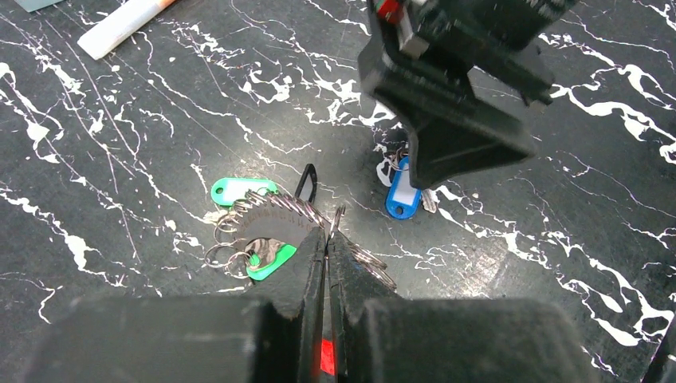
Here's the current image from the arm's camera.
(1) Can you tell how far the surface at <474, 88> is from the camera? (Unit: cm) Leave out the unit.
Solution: 28.0
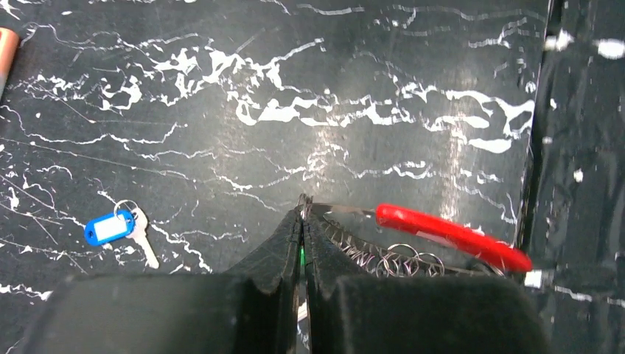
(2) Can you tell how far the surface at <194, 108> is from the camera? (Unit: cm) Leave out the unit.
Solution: 26.5
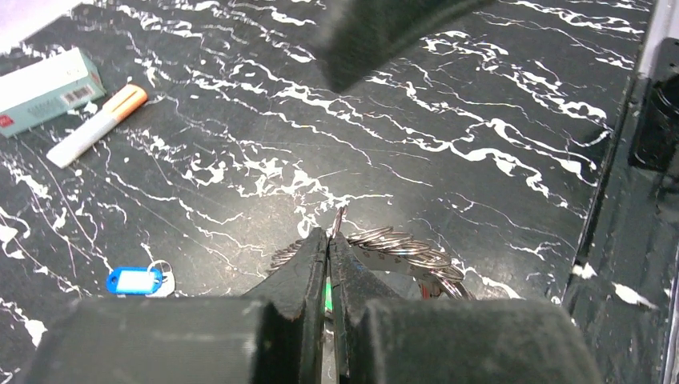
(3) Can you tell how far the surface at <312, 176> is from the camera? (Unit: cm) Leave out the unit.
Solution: 33.5
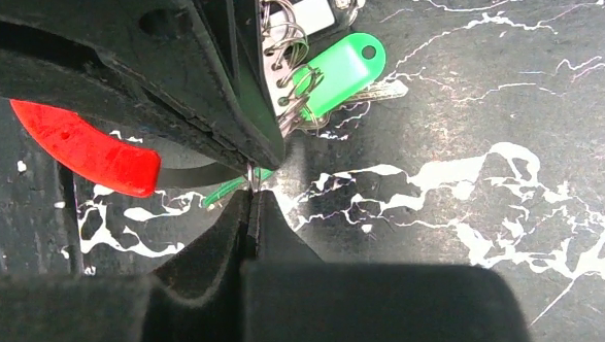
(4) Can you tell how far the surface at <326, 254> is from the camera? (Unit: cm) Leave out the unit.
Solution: 20.5
